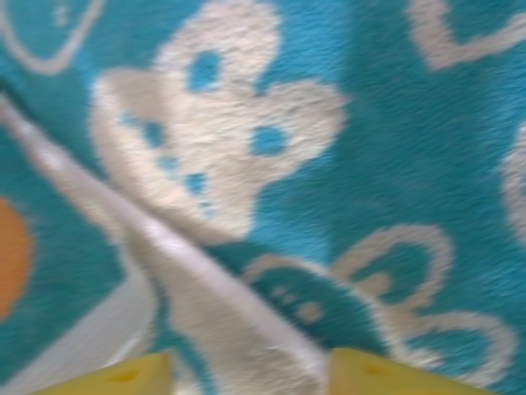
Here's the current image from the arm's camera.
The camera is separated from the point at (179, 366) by 111 mm.
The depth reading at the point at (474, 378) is 91 mm.
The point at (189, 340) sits 110 mm from the camera.
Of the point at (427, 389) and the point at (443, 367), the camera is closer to the point at (427, 389).
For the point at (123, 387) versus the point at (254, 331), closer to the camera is the point at (123, 387).
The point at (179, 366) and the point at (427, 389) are 64 mm apart.
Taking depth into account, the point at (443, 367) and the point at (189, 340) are 60 mm apart.
